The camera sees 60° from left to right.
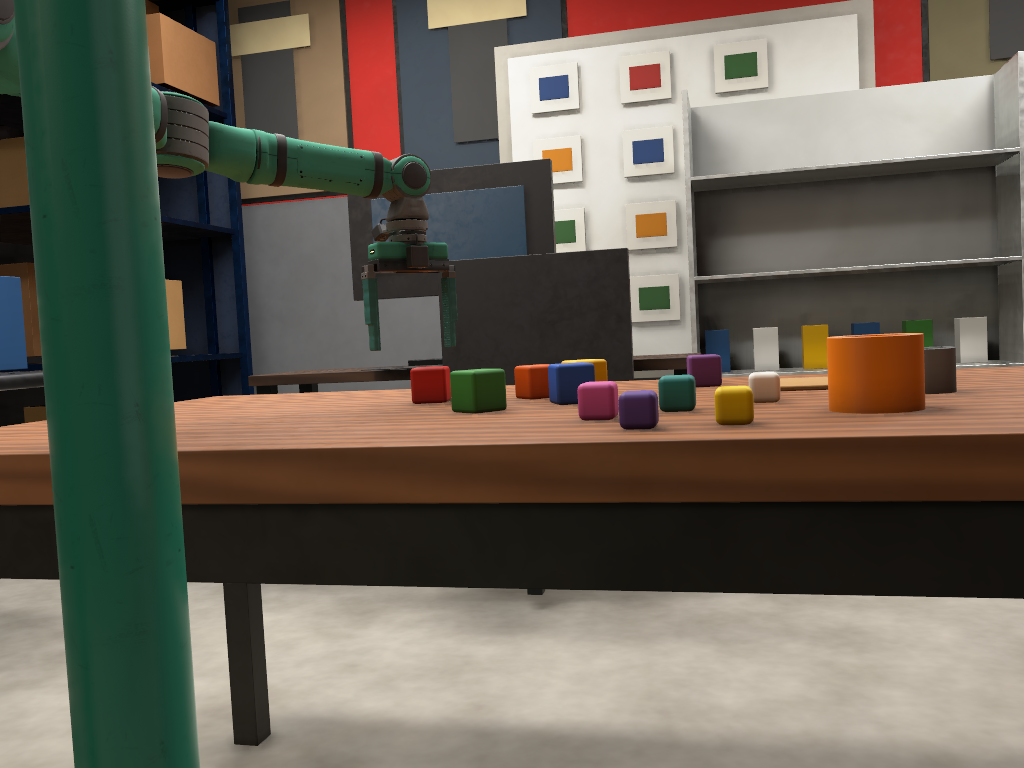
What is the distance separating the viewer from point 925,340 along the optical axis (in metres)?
3.988

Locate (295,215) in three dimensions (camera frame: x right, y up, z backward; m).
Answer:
(-1.299, 1.011, -5.367)

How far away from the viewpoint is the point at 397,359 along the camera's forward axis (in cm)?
527.2

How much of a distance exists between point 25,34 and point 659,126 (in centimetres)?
449.3

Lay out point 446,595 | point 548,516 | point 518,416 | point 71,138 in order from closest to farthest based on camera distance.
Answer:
point 71,138
point 548,516
point 518,416
point 446,595

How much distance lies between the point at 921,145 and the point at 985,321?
0.875 meters

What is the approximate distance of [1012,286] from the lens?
3.888 metres

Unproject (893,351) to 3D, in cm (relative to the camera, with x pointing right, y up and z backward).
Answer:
(42.0, 3.6, -98.4)

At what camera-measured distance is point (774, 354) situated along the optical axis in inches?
163.25

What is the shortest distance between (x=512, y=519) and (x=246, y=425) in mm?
516

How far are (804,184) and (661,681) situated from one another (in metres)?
2.831

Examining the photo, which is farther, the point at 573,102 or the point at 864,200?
the point at 573,102

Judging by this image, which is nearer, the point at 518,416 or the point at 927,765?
the point at 518,416

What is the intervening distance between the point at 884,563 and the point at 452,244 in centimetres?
267.8

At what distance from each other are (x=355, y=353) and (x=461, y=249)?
215.1 cm

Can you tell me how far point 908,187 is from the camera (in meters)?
4.161

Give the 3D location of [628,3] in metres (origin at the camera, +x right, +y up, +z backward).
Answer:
(0.628, 2.051, -4.822)

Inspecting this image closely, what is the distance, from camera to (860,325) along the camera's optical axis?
4.049 metres

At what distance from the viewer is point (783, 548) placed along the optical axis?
2.763ft

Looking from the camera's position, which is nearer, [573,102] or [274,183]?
[274,183]

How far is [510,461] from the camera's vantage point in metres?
0.890

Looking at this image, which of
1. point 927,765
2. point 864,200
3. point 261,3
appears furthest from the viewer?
point 261,3

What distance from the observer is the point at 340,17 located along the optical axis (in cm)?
520.5
